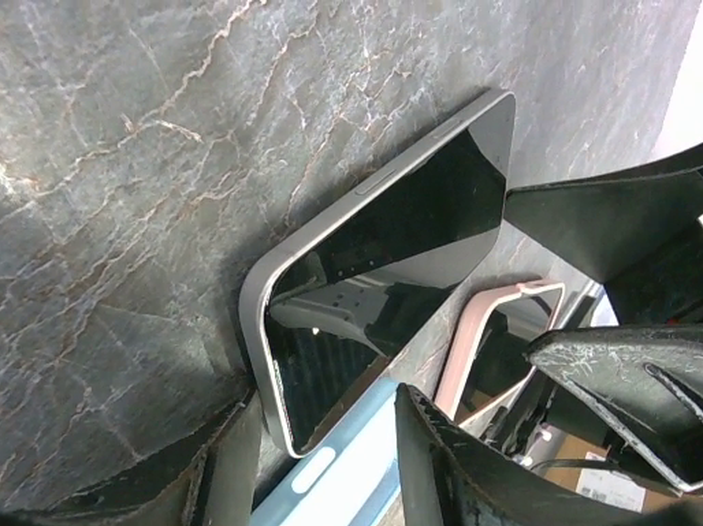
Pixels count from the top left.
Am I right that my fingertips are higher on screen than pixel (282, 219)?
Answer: No.
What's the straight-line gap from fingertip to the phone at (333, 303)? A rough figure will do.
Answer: Close to 1 inch.
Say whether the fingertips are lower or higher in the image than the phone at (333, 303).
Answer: The fingertips are lower in the image.
